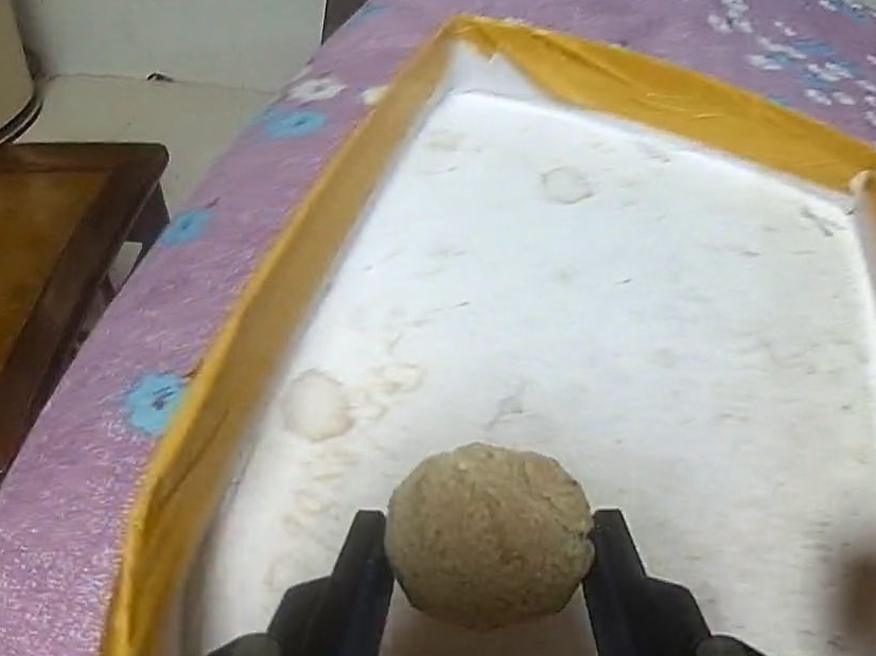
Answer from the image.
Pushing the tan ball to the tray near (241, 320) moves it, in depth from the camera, farther
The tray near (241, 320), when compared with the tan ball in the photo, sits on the left.
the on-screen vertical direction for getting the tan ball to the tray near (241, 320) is up
